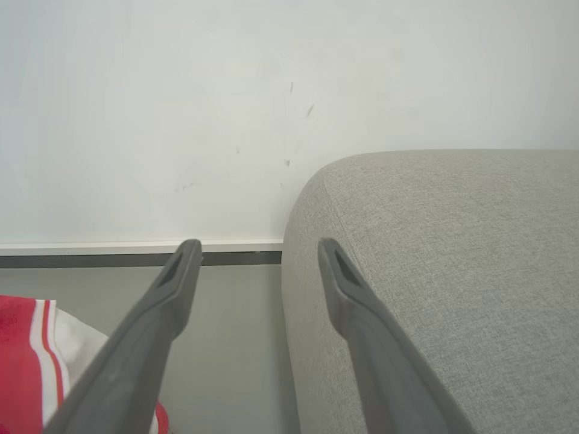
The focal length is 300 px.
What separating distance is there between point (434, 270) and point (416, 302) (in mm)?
30

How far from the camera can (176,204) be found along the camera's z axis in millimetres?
558

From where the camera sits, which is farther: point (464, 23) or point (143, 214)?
point (143, 214)

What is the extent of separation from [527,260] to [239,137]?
16.60 inches

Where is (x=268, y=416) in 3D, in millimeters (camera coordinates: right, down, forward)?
(-30, 306, 416)

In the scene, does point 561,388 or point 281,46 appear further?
point 281,46

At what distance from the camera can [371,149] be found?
0.537 meters

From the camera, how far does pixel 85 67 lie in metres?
0.419

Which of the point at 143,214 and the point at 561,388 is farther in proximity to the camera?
the point at 143,214

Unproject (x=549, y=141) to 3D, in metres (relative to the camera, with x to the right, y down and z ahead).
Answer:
(0.487, -0.141, 0.559)

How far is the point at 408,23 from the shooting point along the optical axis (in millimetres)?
436

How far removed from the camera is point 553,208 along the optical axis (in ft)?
0.846

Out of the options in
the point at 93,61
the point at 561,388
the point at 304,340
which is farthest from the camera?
the point at 93,61

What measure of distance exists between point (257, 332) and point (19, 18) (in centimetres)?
60.8

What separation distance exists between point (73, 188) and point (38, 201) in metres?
0.082

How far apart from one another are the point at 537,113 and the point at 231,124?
53.2 cm

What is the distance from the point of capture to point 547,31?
455 millimetres

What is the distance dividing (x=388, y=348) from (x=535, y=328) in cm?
16.3

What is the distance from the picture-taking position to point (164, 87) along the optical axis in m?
0.448

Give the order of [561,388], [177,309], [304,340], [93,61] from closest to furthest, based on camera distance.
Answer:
[177,309], [561,388], [304,340], [93,61]

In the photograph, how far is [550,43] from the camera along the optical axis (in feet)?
1.528

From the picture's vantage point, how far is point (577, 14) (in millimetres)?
443

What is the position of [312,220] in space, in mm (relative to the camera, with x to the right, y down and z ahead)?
(26, 4, 333)
